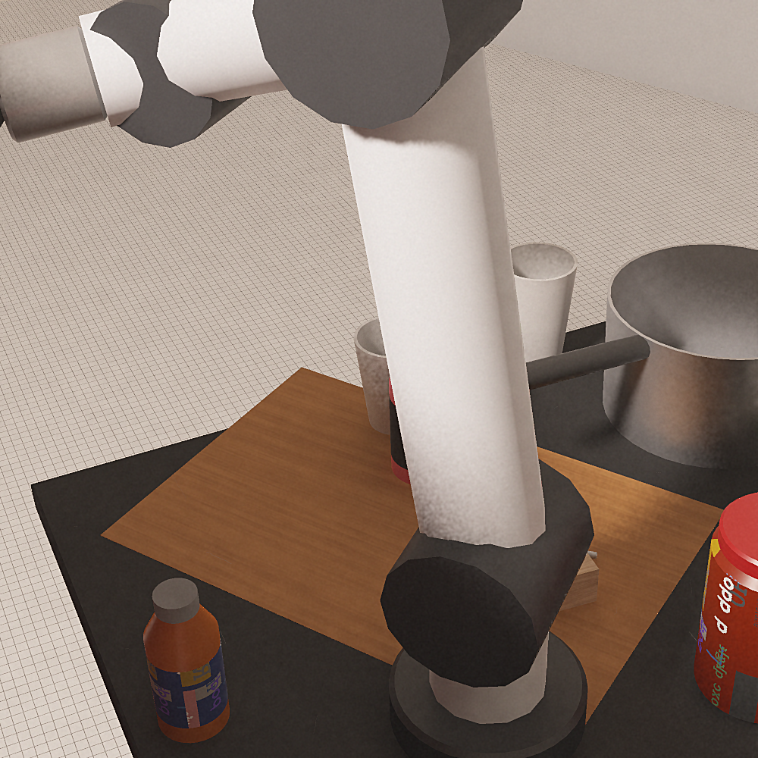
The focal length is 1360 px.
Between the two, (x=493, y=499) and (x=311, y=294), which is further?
(x=311, y=294)

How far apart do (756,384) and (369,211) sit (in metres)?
0.518

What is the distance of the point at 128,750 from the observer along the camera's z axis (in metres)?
2.146

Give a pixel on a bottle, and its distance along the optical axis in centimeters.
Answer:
[186, 664], 90.2 centimeters

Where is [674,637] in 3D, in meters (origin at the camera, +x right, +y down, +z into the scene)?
(0.220, 0.192, 1.014)

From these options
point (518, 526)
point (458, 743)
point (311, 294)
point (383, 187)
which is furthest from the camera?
point (311, 294)

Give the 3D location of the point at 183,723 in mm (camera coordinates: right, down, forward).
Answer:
(-134, 236, 933)

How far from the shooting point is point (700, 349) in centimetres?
132.8

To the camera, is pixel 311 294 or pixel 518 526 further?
pixel 311 294

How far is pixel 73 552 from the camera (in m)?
1.113

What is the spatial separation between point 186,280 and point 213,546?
2321mm

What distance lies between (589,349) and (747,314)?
0.264m

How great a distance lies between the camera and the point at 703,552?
109.0 cm

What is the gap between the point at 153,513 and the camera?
1.152 m

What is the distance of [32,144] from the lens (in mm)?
4087

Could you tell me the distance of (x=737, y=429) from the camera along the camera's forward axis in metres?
1.153

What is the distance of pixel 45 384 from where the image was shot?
9.882 ft

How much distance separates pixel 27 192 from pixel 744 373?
3030 millimetres
